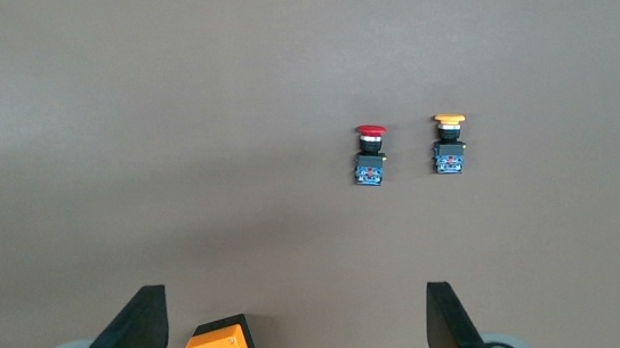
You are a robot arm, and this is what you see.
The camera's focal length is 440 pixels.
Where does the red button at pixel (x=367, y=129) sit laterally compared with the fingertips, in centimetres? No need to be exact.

For the red button at pixel (x=367, y=129): 7 cm right.

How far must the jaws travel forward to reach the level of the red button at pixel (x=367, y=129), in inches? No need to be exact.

About 17 in, forward only.

